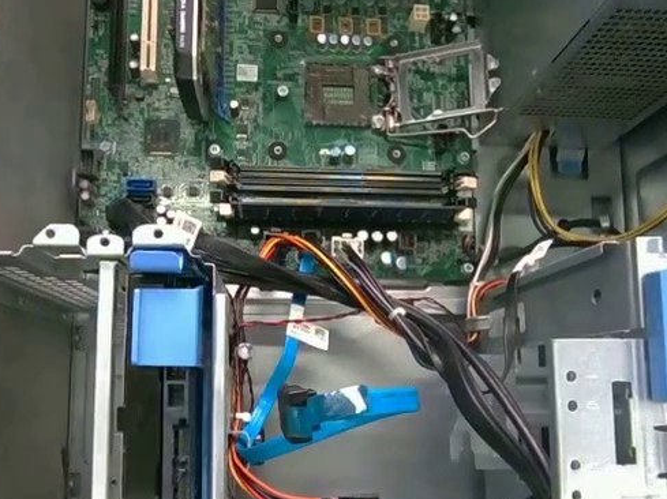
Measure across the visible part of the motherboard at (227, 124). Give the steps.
Physical size ≈ 24.1 cm
Endpoints: (85, 116), (472, 140)
Size in the image = √((472 - 85)² + (140 - 116)²) = 388 px
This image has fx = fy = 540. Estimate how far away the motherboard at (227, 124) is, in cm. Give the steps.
Distance = focal length · physical size / size in the image = 540 · 24.1 / 388 = 33.5 cm
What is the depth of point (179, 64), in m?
0.268
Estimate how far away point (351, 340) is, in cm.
34.7
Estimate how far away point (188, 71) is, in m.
0.268
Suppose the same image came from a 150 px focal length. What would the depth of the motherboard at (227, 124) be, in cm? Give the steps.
Distance = focal length · physical size / size in the image = 150 · 24.1 / 388 = 9.3 cm
